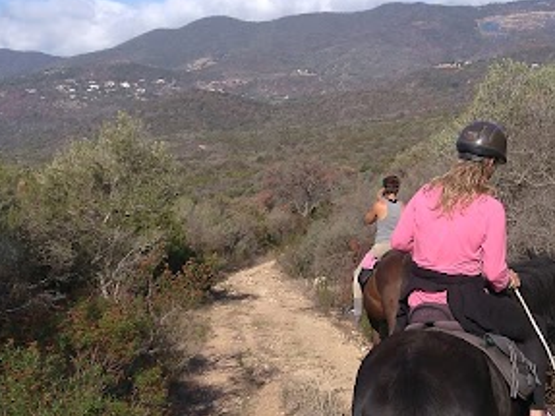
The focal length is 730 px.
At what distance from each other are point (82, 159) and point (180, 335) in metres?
8.94

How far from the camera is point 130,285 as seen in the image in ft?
48.6

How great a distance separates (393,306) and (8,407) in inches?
135

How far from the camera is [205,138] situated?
7975cm

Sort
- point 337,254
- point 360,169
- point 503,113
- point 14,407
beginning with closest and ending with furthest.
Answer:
1. point 14,407
2. point 503,113
3. point 337,254
4. point 360,169

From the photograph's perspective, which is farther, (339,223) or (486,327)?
(339,223)

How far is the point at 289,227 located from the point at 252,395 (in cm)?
1963

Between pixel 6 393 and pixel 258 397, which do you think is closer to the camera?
pixel 6 393

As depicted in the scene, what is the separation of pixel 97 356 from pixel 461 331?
498cm

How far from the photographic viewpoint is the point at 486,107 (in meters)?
16.9

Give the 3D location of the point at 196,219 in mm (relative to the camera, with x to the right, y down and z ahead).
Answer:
(-2784, 406, 25919)

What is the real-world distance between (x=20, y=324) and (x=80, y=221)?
707cm

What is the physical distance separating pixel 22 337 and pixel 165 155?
12.0 m

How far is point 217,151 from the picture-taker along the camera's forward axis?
7033 centimetres

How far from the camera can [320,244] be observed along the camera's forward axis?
21.0 meters

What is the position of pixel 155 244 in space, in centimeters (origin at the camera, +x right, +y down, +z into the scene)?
(-280, 86, 1740)

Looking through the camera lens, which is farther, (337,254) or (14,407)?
(337,254)

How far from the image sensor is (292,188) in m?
32.1

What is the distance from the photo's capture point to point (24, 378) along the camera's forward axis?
6691mm

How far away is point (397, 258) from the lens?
598cm

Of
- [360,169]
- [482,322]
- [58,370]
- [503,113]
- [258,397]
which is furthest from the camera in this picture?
[360,169]

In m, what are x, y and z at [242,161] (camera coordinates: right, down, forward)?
(-2.71, -3.80, 59.97)

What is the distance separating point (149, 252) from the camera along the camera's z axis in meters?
17.0
